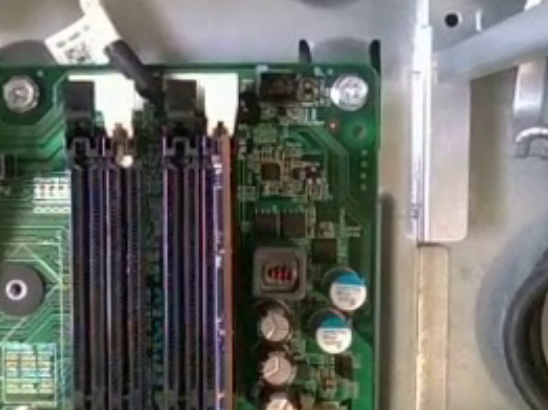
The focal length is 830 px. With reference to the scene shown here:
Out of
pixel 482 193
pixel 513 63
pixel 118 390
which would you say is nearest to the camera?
pixel 513 63

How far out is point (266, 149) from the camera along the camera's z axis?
184 millimetres

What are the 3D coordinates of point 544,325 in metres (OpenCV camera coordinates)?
(0.065, 0.029, 0.209)

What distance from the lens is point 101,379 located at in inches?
6.99

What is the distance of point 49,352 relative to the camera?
0.181 m

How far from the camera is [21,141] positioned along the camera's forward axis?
0.178 meters

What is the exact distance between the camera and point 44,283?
18.0cm

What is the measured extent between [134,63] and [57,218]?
0.038 m

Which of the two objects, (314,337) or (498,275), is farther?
(498,275)

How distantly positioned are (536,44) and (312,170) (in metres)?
0.061

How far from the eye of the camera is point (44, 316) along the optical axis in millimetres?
181

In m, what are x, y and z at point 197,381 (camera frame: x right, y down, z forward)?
(-0.016, 0.037, 0.172)

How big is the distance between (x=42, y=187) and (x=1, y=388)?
0.047 meters

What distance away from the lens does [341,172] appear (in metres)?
0.187

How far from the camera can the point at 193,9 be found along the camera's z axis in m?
0.191

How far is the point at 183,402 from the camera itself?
0.172 m

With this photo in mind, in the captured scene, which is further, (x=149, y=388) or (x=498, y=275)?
(x=498, y=275)

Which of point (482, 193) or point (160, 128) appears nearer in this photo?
point (160, 128)

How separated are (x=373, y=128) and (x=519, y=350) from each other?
0.063m

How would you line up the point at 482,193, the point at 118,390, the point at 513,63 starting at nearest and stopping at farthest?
the point at 513,63 → the point at 118,390 → the point at 482,193

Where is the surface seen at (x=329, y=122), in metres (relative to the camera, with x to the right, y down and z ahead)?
(0.012, -0.018, 0.186)

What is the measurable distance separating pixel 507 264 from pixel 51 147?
0.367 feet

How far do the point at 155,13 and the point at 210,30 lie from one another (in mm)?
13
